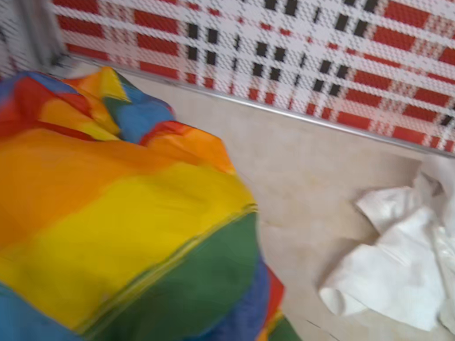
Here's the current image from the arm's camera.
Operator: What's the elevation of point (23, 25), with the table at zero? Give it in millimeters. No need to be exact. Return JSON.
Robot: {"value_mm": 35}
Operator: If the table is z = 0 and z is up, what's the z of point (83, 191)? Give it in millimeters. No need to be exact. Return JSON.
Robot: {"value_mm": 141}
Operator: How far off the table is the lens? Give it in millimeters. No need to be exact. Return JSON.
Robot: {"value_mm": 287}
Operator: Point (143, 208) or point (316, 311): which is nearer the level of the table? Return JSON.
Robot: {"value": "point (316, 311)"}
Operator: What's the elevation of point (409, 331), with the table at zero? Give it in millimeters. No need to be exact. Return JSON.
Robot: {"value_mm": 0}
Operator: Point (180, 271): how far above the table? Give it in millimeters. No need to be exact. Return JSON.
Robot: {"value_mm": 118}
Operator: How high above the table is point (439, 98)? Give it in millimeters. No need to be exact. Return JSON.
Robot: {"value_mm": 63}
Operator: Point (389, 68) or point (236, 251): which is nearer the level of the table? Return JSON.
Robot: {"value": "point (389, 68)"}
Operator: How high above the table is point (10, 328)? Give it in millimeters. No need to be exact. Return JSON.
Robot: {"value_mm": 108}
